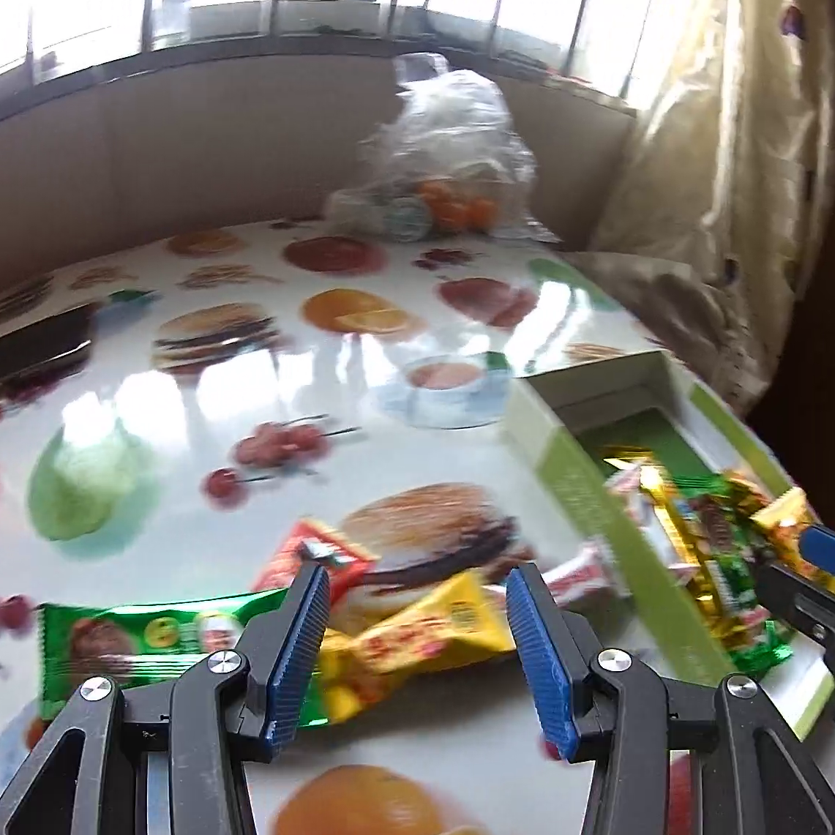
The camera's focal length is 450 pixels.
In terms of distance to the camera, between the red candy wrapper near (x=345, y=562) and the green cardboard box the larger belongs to the green cardboard box.
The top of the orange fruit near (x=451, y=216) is 0.03 m above the tabletop.
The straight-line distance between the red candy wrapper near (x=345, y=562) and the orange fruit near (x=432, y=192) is 0.38 m.
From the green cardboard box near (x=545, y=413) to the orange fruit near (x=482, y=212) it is 0.31 m.
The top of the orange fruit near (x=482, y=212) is 0.05 m above the tabletop.
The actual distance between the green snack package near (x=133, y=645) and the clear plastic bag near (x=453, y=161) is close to 0.44 m.
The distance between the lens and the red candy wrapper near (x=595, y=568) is 0.19 m.
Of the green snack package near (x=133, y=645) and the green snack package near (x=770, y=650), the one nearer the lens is the green snack package near (x=133, y=645).
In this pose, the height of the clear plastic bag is 0.17 m.
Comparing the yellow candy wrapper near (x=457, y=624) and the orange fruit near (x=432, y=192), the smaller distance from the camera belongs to the yellow candy wrapper.
